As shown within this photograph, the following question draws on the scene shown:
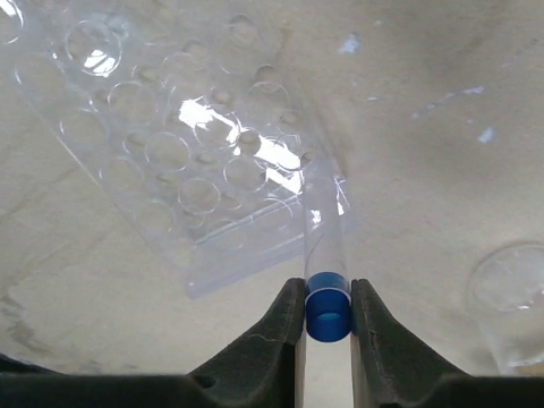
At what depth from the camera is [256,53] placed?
18.7 centimetres

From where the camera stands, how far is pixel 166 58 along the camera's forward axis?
18.8 centimetres

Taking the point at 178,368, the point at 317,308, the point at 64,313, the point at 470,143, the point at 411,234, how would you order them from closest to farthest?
the point at 317,308 < the point at 470,143 < the point at 411,234 < the point at 64,313 < the point at 178,368

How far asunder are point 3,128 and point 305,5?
123 millimetres

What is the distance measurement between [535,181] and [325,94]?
0.106 m

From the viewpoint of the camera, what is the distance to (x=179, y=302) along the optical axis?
0.250 meters

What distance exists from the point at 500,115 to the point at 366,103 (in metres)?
0.057

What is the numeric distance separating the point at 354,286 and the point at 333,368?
16.1 centimetres

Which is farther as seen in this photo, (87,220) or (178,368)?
(178,368)

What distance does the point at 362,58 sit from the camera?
18.7 cm

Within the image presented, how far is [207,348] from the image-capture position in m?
0.266

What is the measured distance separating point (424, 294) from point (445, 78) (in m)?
0.113

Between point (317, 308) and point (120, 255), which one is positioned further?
point (120, 255)

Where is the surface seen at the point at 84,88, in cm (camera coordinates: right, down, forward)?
(-6.8, -4.2, 19.4)

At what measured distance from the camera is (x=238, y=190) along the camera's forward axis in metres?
0.216

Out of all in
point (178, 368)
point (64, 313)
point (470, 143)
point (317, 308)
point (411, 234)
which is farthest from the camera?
point (178, 368)

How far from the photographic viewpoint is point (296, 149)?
0.674 feet

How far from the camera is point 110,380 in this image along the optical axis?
0.035 meters

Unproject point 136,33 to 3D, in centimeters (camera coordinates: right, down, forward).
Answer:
(-4.7, -6.0, 18.4)

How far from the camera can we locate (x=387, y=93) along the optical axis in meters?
0.194

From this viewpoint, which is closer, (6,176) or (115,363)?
(6,176)

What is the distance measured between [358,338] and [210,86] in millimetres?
127

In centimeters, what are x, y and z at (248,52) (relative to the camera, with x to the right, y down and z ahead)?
(-0.8, -5.5, 18.7)
